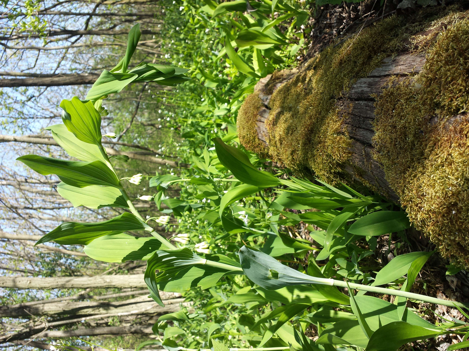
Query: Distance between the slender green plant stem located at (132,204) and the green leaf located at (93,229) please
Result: Roughly 4.7 centimetres.
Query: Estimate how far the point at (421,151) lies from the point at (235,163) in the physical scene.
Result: I get 18.8 centimetres.
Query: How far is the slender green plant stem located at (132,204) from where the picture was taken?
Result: Approximately 34.7 centimetres.
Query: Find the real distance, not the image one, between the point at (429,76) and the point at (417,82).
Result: Just about 1.2 centimetres.
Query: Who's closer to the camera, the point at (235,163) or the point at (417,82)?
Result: That's the point at (417,82).
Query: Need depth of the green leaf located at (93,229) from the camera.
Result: 31.3 centimetres from the camera.
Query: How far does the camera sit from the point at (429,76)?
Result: Roughly 29.5 centimetres.
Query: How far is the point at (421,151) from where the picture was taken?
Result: Roughly 30.0 centimetres.
